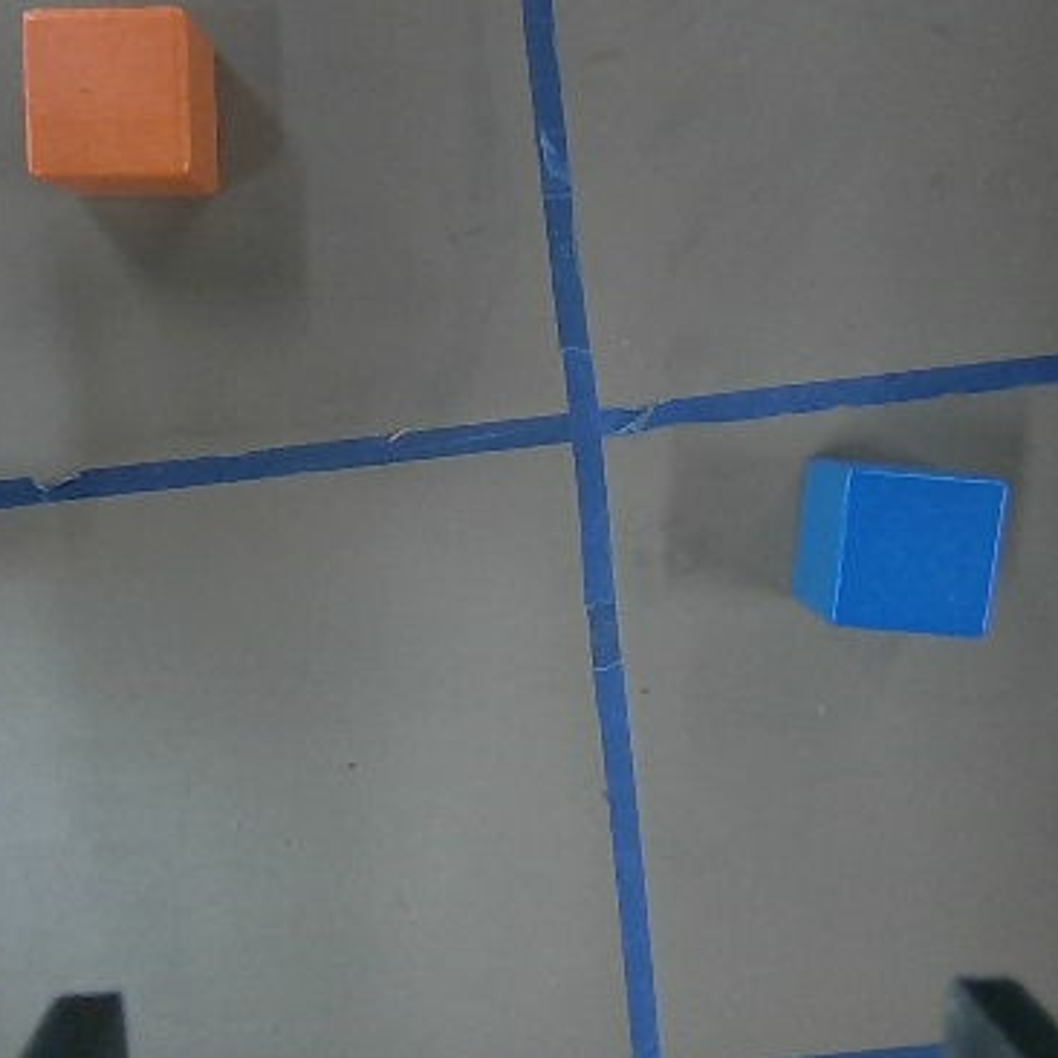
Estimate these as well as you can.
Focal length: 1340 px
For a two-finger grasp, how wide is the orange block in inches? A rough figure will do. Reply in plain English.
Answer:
Maybe 2 in.
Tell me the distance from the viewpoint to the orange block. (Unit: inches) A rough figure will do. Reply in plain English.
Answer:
Depth: 16 in.
